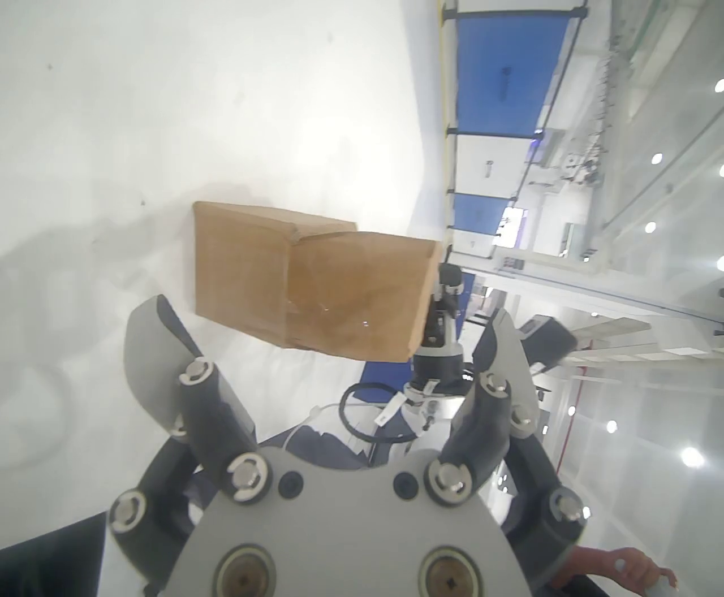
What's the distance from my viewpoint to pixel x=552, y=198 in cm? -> 663 centimetres
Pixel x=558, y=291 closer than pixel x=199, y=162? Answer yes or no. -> no
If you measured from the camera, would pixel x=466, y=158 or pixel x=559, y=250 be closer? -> pixel x=466, y=158
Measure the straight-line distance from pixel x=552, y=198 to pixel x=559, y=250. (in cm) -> 136 centimetres
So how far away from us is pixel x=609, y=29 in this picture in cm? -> 423 centimetres
